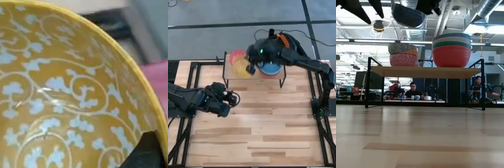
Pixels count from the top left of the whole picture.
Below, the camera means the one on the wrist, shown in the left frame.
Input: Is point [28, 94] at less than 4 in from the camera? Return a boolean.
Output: False
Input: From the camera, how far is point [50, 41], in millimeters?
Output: 146
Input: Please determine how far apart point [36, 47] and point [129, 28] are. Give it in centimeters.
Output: 49.6
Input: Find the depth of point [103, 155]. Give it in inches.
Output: 6.1
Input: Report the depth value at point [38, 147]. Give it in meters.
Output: 0.168
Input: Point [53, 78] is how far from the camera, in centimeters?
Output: 16.3
